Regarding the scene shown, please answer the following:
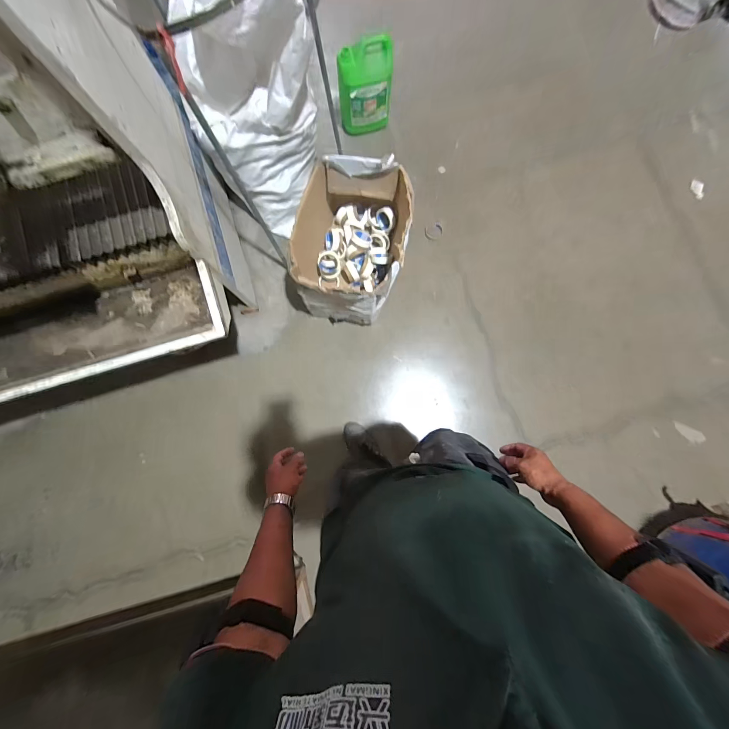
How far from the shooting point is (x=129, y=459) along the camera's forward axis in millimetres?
1345

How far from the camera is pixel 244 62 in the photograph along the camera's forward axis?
94.4cm

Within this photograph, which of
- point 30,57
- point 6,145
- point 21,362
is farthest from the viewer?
point 21,362

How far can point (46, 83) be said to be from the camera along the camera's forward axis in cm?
59.7

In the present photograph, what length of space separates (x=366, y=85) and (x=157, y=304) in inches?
48.81

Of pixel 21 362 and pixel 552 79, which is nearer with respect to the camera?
pixel 21 362

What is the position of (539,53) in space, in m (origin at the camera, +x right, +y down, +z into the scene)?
(0.808, -1.436, 1.436)

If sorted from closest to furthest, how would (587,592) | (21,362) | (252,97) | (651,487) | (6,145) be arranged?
(587,592)
(6,145)
(252,97)
(21,362)
(651,487)

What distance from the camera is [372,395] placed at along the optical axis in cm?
139.7

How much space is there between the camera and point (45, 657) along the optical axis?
48.56 inches

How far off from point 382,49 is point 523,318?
1.236 metres

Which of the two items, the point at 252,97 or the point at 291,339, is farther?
the point at 291,339

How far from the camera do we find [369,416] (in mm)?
1376

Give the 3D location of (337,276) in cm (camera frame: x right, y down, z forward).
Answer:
(-12.4, -40.0, 141.6)

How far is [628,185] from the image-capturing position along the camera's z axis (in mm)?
1371

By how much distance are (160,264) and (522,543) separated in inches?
51.97

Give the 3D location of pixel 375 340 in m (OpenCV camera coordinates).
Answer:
(0.051, -0.108, 1.415)

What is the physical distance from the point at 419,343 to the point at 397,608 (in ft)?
4.045

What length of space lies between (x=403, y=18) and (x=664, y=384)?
2185 millimetres

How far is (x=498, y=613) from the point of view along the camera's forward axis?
210mm

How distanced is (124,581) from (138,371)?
94.2 centimetres

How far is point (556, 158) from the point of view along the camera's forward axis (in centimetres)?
140.4

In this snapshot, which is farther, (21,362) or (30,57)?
(21,362)
